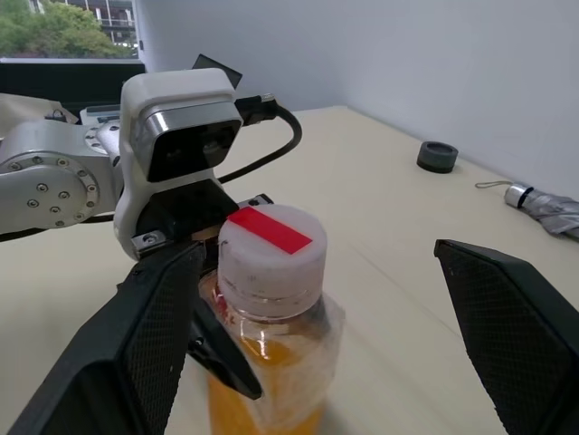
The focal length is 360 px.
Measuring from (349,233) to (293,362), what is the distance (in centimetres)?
32.5

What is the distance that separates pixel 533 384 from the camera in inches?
2.53

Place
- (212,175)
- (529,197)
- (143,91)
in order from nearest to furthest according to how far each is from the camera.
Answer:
(143,91), (212,175), (529,197)

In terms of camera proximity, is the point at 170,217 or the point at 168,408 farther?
the point at 170,217

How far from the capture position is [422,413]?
0.821 feet

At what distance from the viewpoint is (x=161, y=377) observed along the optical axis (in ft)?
0.233

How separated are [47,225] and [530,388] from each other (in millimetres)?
235

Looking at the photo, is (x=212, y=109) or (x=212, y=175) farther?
(x=212, y=175)

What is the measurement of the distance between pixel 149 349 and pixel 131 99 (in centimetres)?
9.9

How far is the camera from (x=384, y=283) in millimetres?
368

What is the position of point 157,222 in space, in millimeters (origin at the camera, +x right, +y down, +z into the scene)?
(-58, 2, 166)

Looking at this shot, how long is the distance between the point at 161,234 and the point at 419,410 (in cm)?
22.0

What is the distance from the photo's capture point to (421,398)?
0.854 feet

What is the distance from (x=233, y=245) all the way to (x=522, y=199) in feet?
1.782

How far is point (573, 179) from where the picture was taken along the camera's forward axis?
0.545 metres

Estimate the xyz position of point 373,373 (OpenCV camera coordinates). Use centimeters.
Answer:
(7.0, 12.2, 27.6)

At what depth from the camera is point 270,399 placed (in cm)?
13.4

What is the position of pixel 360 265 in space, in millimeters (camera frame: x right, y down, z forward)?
(84, 52, 388)

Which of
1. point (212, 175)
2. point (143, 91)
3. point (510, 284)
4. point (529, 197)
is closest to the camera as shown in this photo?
point (510, 284)

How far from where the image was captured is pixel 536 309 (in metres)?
0.065

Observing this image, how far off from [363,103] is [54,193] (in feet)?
2.556

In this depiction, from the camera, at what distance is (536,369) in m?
0.064

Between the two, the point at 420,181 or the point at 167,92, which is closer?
the point at 167,92
